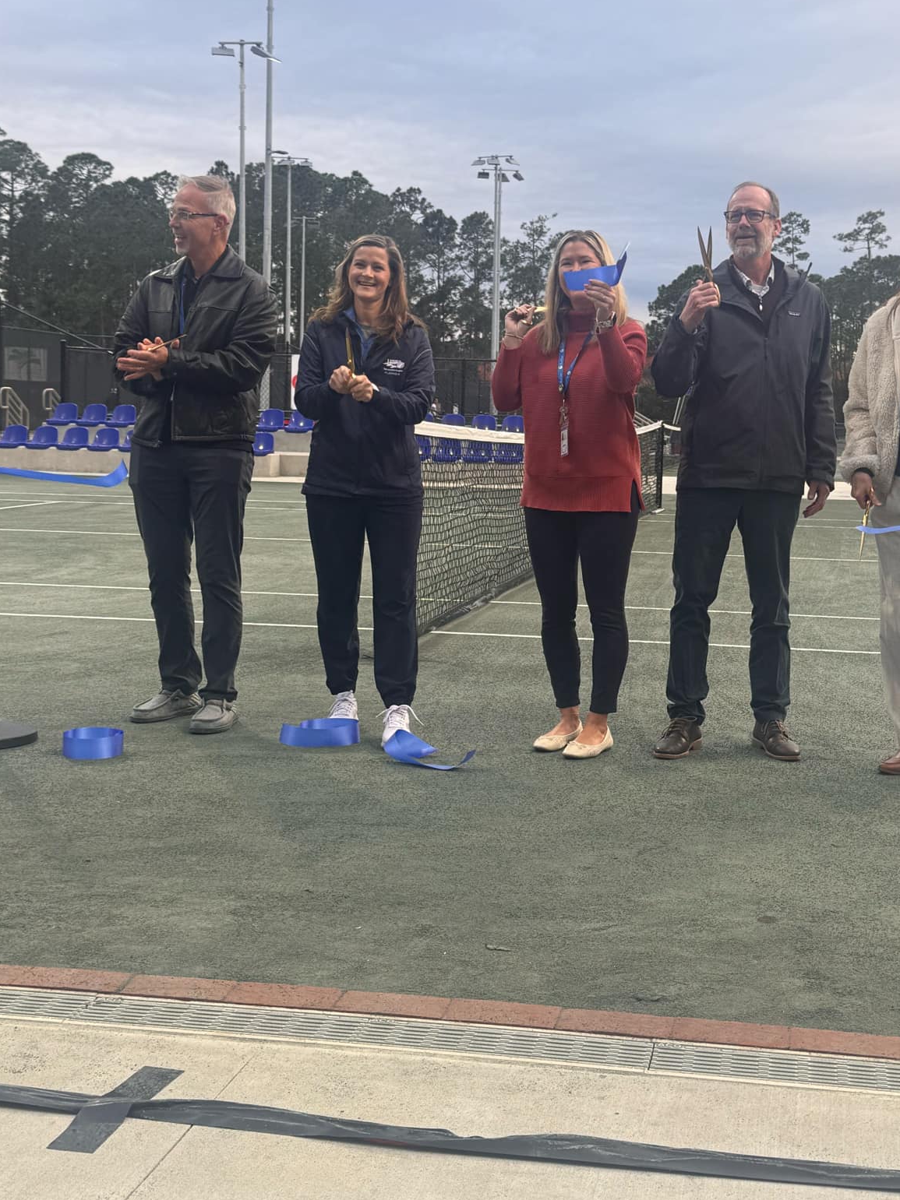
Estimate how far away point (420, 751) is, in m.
5.178
